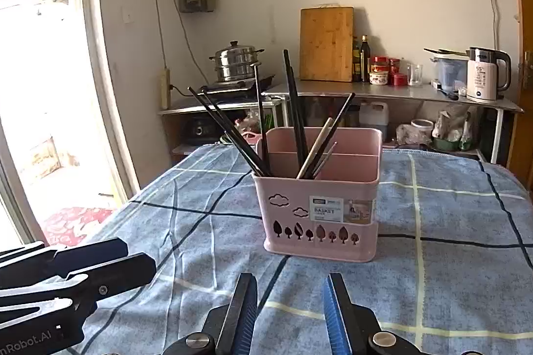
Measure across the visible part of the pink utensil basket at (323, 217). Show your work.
True size ~ 14.1 cm
Edges: (257, 190), (376, 196)
Size in pixels = sqrt((376 - 257)**2 + (196 - 190)**2) = 119 px
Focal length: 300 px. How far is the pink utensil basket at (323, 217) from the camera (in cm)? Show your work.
Distance = focal length * true size / size in pixels = 300 * 14.1 / 119 = 35.5 cm
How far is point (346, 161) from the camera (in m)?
0.357
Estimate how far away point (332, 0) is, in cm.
141.1
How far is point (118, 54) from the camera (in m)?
1.216
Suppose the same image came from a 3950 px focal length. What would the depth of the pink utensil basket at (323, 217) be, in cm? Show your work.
Distance = focal length * true size / size in pixels = 3950 * 14.1 / 119 = 468.0 cm
